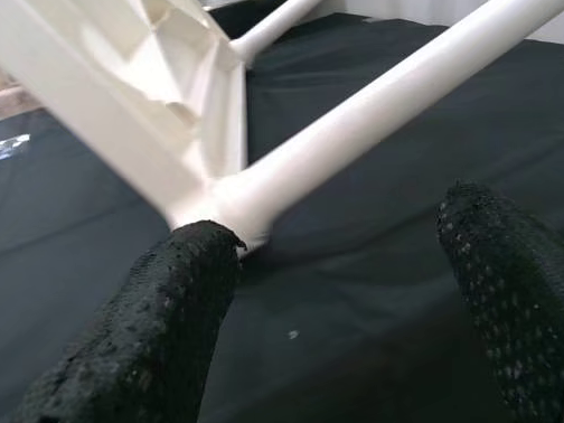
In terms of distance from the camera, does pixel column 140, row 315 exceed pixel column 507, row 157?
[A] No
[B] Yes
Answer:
[A] No
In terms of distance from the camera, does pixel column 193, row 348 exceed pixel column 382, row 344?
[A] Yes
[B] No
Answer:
[B] No
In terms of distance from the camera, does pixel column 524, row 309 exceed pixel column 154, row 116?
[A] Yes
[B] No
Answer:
[B] No
